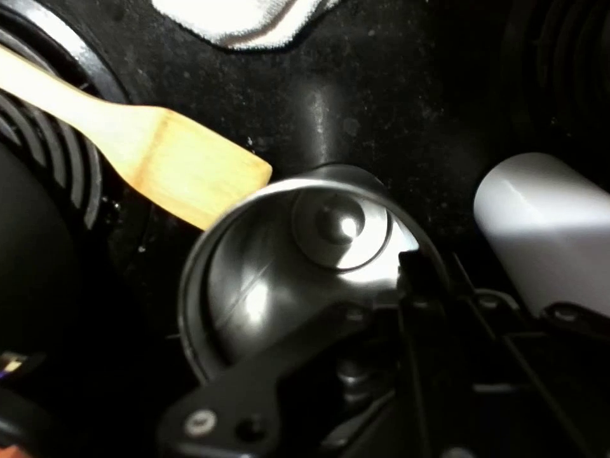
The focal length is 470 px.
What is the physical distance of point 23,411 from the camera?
20.1cm

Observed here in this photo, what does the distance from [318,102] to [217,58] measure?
66 mm

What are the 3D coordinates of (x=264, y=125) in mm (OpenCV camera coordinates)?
(-26, -66, 303)

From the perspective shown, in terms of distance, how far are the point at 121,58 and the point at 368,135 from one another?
0.158 metres

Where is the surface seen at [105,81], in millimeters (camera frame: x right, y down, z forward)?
(-120, -89, 292)

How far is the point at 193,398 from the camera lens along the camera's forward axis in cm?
9.3

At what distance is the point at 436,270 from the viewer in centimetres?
15.1

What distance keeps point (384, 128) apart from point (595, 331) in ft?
0.701

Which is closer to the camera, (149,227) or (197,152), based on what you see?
(197,152)

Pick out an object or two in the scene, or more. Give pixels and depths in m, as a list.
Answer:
- wooden spatula [185,166]: 0.288 m

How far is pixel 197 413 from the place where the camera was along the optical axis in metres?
0.088

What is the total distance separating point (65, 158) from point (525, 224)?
0.897 ft

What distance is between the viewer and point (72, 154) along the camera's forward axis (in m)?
0.296

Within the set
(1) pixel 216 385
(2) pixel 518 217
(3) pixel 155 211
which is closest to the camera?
(1) pixel 216 385

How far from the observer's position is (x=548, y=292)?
0.205m

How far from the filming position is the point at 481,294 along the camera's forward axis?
0.129 meters

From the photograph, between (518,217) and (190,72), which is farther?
(190,72)

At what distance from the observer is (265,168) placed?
29.0cm
